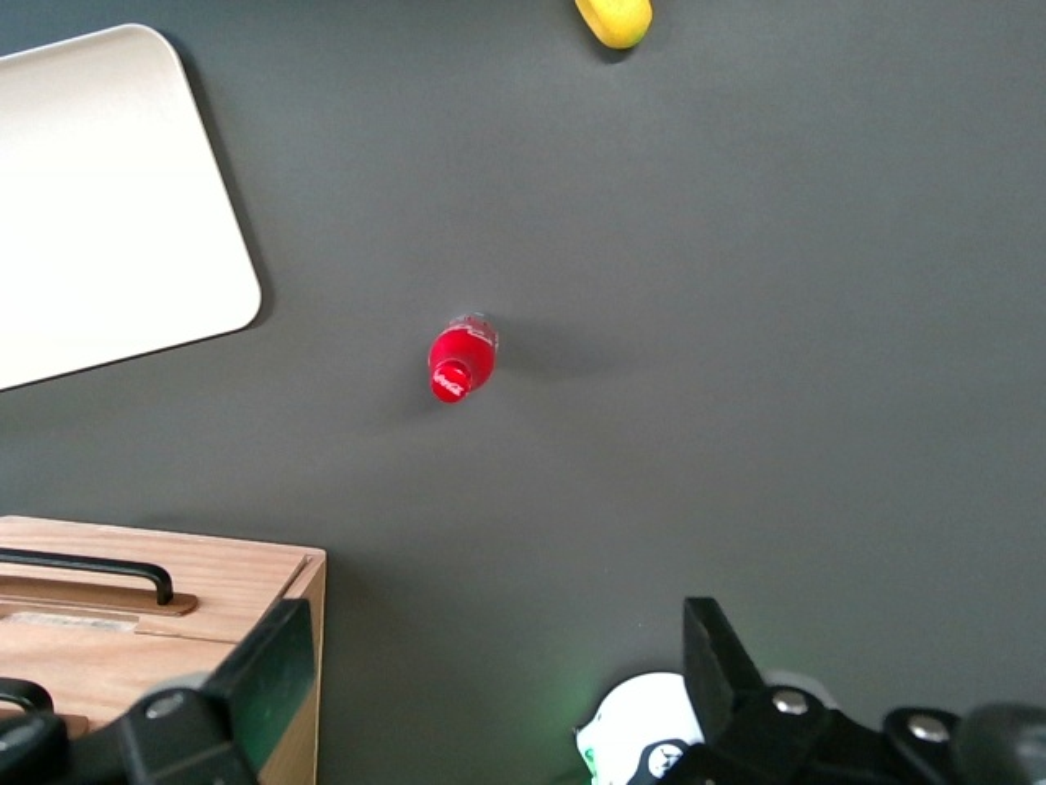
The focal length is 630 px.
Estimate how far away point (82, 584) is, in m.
0.530
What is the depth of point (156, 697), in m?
0.099
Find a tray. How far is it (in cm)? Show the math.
Pixel: (113, 211)
Edge pixels: (54, 42), (135, 356)
Size in pixels = √((135 - 54)² + (356 - 42)²) = 324 px
Physical size ≈ 27.2 cm
Depth = focal length · physical size / size in pixels = 630 · 27.2 / 324 = 52.9 cm
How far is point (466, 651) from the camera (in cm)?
69.0
